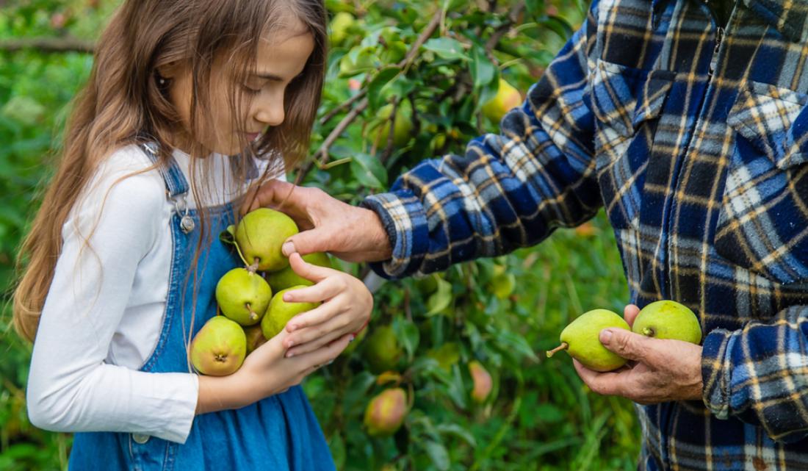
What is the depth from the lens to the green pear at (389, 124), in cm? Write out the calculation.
Edge pixels: (395, 102), (395, 148)
Physical span parallel to the image plane ≈ 9.8 cm
Span in the image = 148 - 102 = 46 px
Focal length ≈ 860 px
Depth = focal length × physical span / span in the image = 860 × 9.8 / 46 = 183.2 cm
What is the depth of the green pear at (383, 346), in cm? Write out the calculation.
Edge pixels: (374, 329), (391, 369)
Physical span parallel to the image plane ≈ 9.4 cm
Span in the image = √((391 - 374)² + (369 - 329)²) = 43 px
Depth = focal length × physical span / span in the image = 860 × 9.4 / 43 = 188.0 cm
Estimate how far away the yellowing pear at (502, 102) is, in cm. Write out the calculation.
Edge pixels: (512, 85), (490, 121)
Physical span parallel to the image plane ≈ 9.2 cm
Span in the image = √((512 - 490)² + (121 - 85)²) = 42 px
Depth = focal length × physical span / span in the image = 860 × 9.2 / 42 = 188.4 cm
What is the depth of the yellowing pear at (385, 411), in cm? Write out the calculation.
Edge pixels: (385, 389), (385, 434)
Physical span parallel to the image plane ≈ 9.8 cm
Span in the image = 434 - 389 = 45 px
Depth = focal length × physical span / span in the image = 860 × 9.8 / 45 = 187.3 cm
